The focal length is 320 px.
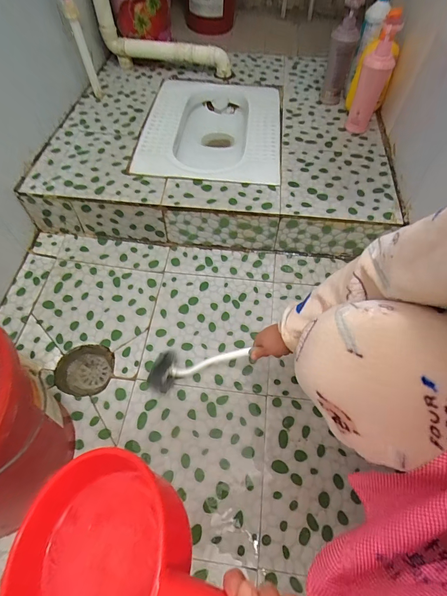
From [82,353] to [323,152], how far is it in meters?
0.871

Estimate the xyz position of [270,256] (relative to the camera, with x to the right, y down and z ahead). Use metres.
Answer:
(0.134, -0.119, 0.915)

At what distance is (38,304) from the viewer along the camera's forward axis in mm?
827

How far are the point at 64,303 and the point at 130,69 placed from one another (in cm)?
83.6

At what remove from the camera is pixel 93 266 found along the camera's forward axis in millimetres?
884

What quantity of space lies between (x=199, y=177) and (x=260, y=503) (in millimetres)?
770

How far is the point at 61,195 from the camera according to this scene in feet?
2.653

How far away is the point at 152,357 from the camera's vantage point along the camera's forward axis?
779mm

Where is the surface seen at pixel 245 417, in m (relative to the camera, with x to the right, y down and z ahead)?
(0.049, 0.260, 0.700)

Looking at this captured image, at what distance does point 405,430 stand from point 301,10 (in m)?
2.105

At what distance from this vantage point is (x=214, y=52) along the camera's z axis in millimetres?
1027

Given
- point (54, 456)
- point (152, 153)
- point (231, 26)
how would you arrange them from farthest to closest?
point (231, 26), point (152, 153), point (54, 456)

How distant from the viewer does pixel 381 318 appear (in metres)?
0.339

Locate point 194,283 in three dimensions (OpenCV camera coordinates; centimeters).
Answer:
(-8.0, -3.9, 87.4)

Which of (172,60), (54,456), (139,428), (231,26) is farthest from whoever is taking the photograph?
(231,26)

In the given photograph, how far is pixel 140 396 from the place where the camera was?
727mm

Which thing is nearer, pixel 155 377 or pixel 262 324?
pixel 155 377

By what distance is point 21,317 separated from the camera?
0.802 metres

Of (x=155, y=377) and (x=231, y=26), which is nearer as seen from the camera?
(x=155, y=377)

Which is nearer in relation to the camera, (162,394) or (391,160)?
(162,394)

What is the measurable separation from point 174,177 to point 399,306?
0.676 meters

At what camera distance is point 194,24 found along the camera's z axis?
1.618 meters

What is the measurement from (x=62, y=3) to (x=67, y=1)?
0.057 ft
